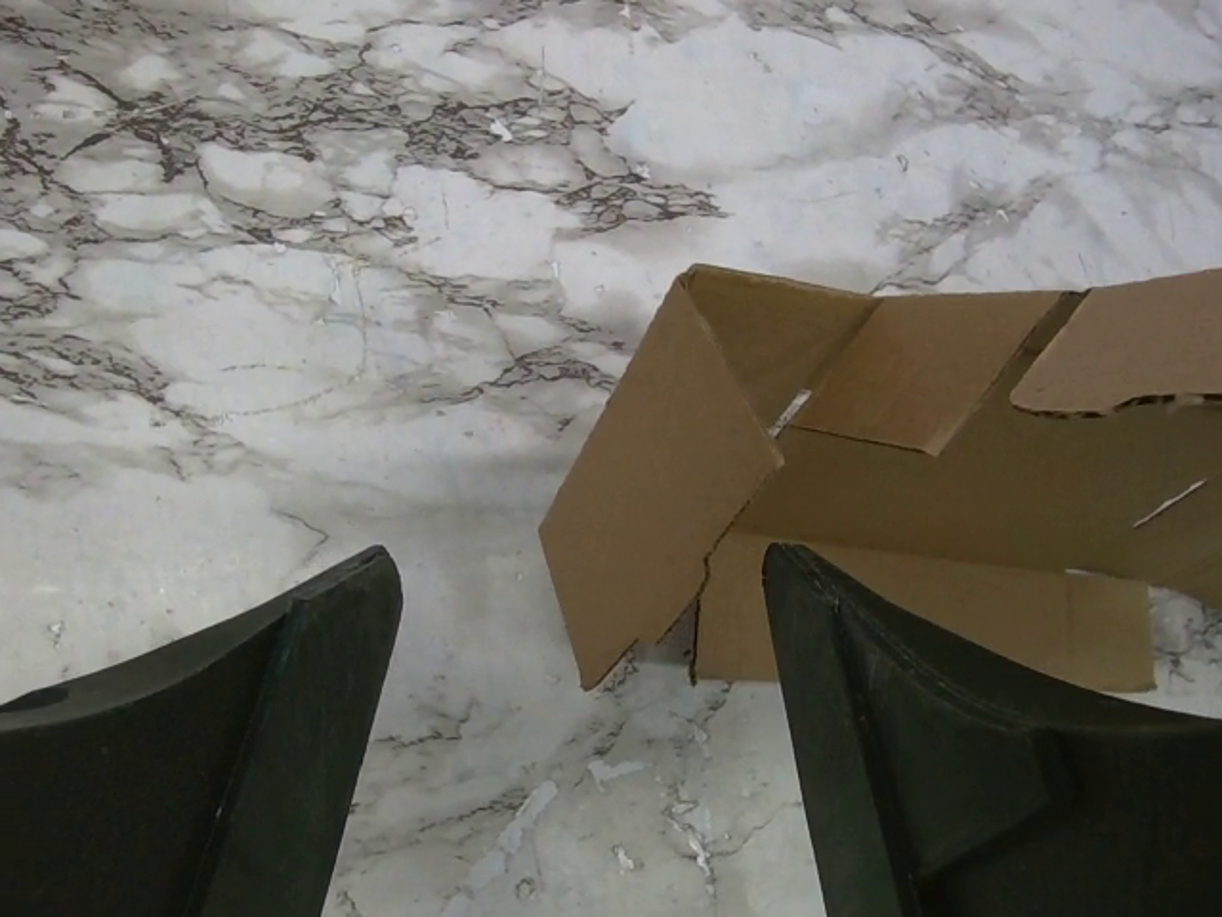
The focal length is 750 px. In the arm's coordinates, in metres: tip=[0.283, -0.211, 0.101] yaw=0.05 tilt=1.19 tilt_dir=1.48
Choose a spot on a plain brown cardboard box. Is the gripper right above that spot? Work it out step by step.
Plain brown cardboard box: at (986, 447)
Spot straight below the gripper: (497, 609)
Error right in the image ≈ 0.131 m
Error up in the image ≈ 0.043 m
Image right, in the arm's axes = (cos(yaw), sin(yaw)) = (cos(0.05), sin(0.05)) = (0.999, 0.050)
Image up, in the arm's axes = (-sin(yaw), cos(yaw)) = (-0.050, 0.999)
Move = error right · image right + error up · image up = 0.131 · (0.999, 0.050) + 0.043 · (-0.050, 0.999) = (0.129, 0.050) m
New position = tip + move = (0.283, -0.211) + (0.129, 0.050) = (0.412, -0.161) m
Distance to move = √(0.129² + 0.050²) = 0.138 m
Lined up (within 0.02 m)? 0.138 ≥ 0.02, so no
